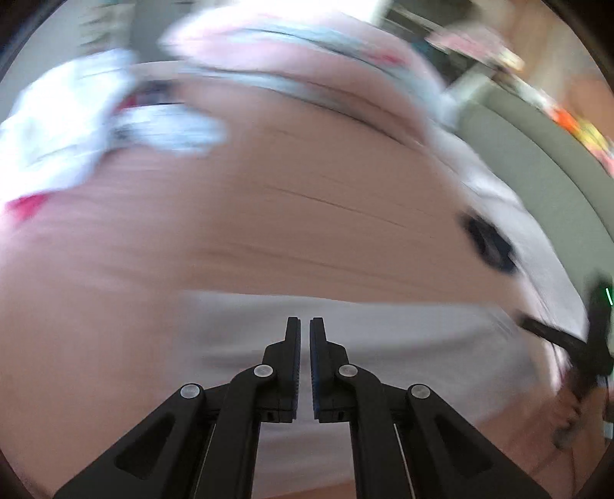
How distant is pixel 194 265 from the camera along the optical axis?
7.49 inches

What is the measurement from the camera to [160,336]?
14.6 cm

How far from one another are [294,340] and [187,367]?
0.096 m

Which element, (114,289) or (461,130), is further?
(461,130)

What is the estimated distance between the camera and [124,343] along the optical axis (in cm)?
13.1

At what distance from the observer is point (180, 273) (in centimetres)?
18.1

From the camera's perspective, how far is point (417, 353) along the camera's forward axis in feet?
0.674

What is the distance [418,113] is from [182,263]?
0.766 metres

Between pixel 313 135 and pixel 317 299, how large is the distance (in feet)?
1.231

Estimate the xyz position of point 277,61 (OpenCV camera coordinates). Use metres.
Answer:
(-0.075, -0.575, 0.491)

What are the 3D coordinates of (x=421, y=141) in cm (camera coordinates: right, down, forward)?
(39.8, -40.6, 64.6)

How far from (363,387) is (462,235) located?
46.2 centimetres

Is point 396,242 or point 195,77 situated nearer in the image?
point 396,242

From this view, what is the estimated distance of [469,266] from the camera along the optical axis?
13.32 inches

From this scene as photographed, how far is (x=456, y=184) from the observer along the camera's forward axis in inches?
24.15

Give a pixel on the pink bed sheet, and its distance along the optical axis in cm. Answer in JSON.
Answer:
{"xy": [269, 230], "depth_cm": 24.2}

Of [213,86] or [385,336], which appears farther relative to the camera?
[213,86]

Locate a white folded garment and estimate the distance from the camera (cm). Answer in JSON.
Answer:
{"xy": [384, 345], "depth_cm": 19.9}

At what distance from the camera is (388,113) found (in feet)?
1.943
